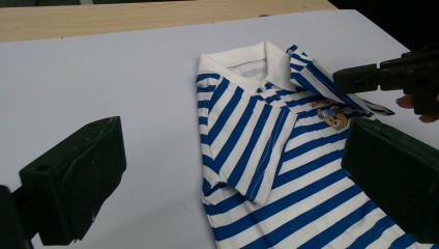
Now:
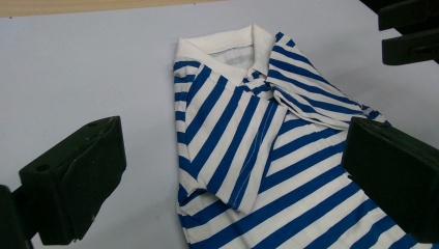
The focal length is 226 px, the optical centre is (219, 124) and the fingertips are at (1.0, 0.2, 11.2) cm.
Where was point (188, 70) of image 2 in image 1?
[209, 81]
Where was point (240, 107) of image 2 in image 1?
[255, 114]
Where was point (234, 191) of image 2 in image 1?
[250, 185]
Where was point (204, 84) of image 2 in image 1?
[223, 94]
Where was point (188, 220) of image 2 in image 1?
[212, 208]
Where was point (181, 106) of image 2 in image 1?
[204, 112]
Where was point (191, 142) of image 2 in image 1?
[213, 143]
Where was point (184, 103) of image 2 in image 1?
[207, 109]
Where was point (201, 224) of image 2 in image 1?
[222, 212]
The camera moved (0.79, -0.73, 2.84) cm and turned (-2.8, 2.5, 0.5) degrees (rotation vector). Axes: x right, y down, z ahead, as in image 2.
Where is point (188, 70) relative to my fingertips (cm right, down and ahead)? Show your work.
In image 1: (209, 81)
Lens distortion: small
Corrected for the turn = (209, 81) rotated by (2.8, -2.5, -0.5) degrees = (199, 69)
Parallax in x = 199 - 188 = 11 px
Pixels from centre = 199 - 219 = -20 px
Depth = (focal length × move right - pixels from centre × move ahead) / parallax = (226 × 0.79 - (-20) × 2.84) / 11 = (178.54 - (-56.8)) / 11 = 235.34 / 11 = 21.4 cm
Right of the camera = (x - centre x) × depth / focal length = (188 - 219) × 21.4 / 226 = -2.9 cm
Down from the camera = (y - centre y) × depth / focal length = (70 - 124) × 21.4 / 226 = -5.1 cm
Offset = (right, down, depth) - fingertips = (-2.9, -5.1, 21.4) - (1.0, 0.2, 11.2) = (-3.9, -5.3, 10.2) cm
Between the fingers? no
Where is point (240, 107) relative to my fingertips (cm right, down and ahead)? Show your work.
In image 1: (255, 114)
Lens distortion: small
Corrected for the turn = (255, 114) rotated by (2.8, -2.5, -0.5) degrees = (245, 103)
Parallax in x = 245 - 240 = 5 px, too small to triangulate
Estimated depth ≈ 21.7 cm
Right of the camera = (x - centre x) × depth / focal length = (240 - 219) × 21.7 / 226 = 2.0 cm
Down from the camera = (y - centre y) × depth / focal length = (107 - 124) × 21.7 / 226 = -1.6 cm
Offset = (right, down, depth) - fingertips = (2.0, -1.6, 21.7) - (1.0, 0.2, 11.2) = (1.0, -1.8, 10.5) cm
Between the fingers? no
